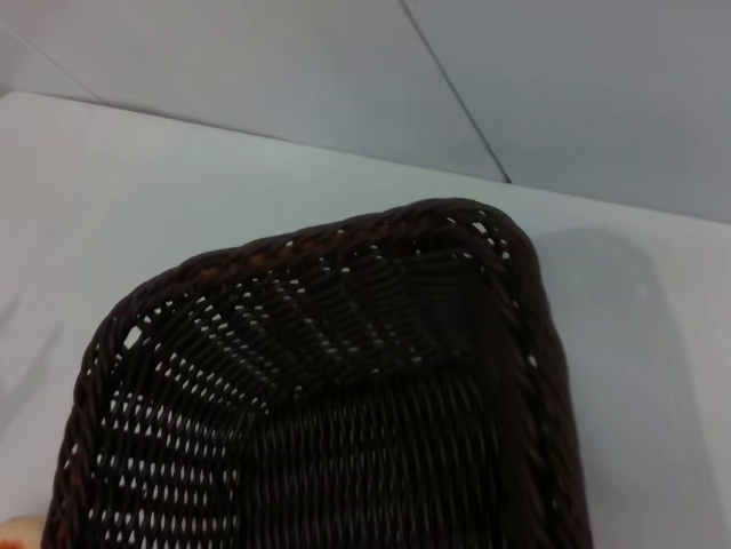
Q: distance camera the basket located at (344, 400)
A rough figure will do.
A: Around 14 inches.
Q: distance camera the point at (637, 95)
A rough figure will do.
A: Around 10 inches.
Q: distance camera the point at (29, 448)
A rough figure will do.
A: Around 18 inches.
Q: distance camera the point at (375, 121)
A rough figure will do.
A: Around 15 inches.
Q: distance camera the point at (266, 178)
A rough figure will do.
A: Around 18 inches.
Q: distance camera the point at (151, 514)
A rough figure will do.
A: Around 13 inches.
